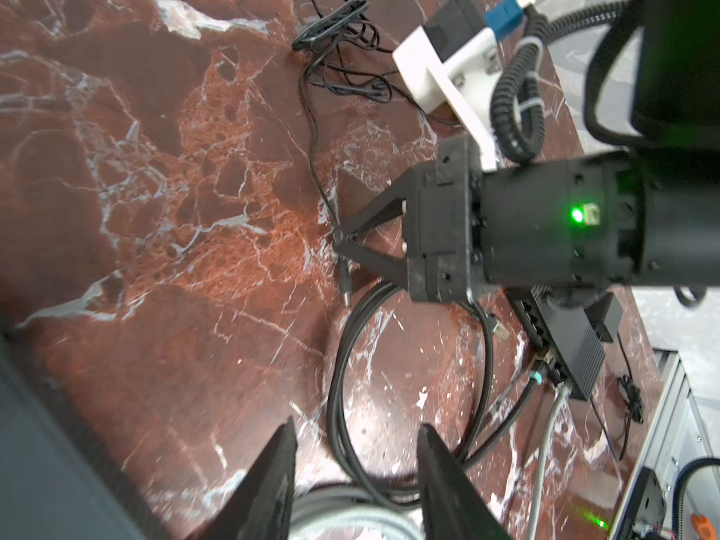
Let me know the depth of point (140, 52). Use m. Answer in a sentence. The estimated depth of point (140, 52) from the camera is 0.168 m.
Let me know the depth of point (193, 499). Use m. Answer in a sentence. The estimated depth of point (193, 499) from the camera is 0.161 m.
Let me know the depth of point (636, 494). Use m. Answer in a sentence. The estimated depth of point (636, 494) from the camera is 0.401 m.
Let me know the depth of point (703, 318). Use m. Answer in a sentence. The estimated depth of point (703, 318) from the camera is 0.487 m.
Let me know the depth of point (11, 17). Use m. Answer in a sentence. The estimated depth of point (11, 17) from the camera is 0.142 m.
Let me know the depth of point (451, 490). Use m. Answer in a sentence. The estimated depth of point (451, 490) from the camera is 0.067 m.
